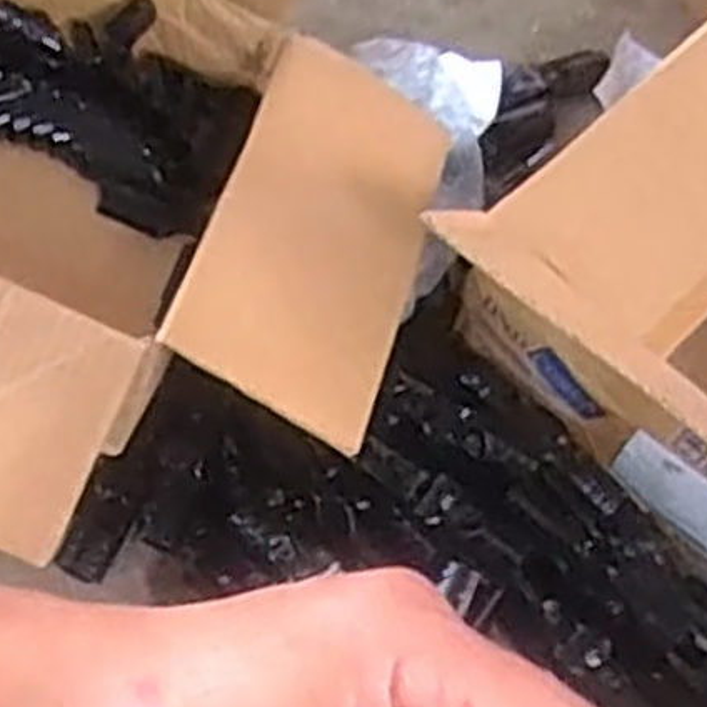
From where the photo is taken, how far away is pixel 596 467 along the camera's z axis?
33.08 inches

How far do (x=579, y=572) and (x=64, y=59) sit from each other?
473 mm

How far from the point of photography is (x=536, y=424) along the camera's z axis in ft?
2.745

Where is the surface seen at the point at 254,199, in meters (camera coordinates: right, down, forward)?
(-0.060, -0.092, 0.735)

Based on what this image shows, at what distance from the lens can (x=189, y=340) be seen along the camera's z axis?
2.225 ft

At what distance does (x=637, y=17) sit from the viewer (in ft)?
3.596

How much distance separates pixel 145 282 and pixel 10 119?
14.8 cm

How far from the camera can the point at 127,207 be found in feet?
2.651

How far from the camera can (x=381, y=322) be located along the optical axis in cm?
74.2

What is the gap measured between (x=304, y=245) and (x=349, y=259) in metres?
0.031

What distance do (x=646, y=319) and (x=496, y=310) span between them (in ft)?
0.295

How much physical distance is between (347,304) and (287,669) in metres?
0.471

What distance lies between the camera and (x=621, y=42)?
1070mm

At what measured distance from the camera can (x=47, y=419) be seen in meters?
0.657

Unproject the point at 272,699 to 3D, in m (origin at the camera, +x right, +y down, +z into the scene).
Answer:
(-0.018, 0.077, 0.270)

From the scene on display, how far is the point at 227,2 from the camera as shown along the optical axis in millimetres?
821

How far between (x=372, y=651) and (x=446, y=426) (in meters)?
0.523

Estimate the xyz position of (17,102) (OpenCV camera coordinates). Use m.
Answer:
(-0.226, -0.169, 0.806)

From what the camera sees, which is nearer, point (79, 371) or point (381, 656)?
point (381, 656)
